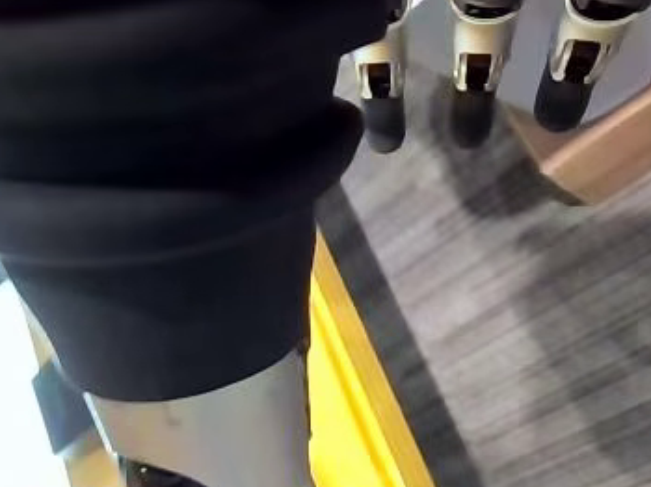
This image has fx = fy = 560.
- Determine whether the point at (266, 473) is positioned at a distance of less than 3.5 cm from the camera. Write 1 for yes and 0 for no.
- 0
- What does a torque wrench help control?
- How tightly a fastener is turned
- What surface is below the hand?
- It is a grey, streaked surface that looks like carpet or flooring.
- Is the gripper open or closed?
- It looks open, fingers extended
- How far is the grey floor at (605, 341) from where the picture was taken?
- roughly 57.0 cm
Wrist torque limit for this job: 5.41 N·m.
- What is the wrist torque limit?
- 5.41 N·m
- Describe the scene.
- A robot hand with silver and black fingers shows at the top of the view, and a large black and silver part fills much of the left side. Below is a grey, streaked surface with a dark border, beside something bright yellow with an orange-tan edge. A light brown object, perhaps wooden, sits at the right.
